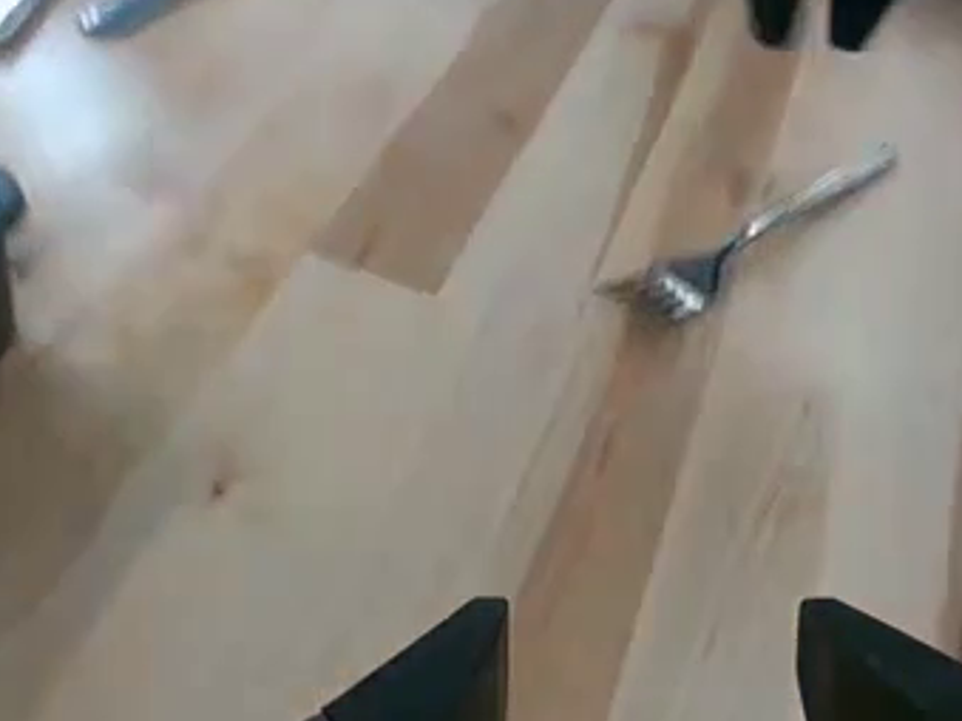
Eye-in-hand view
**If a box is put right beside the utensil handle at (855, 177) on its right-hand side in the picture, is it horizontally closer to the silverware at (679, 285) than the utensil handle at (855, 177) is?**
No.

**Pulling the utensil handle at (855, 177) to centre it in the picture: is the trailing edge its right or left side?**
Right.

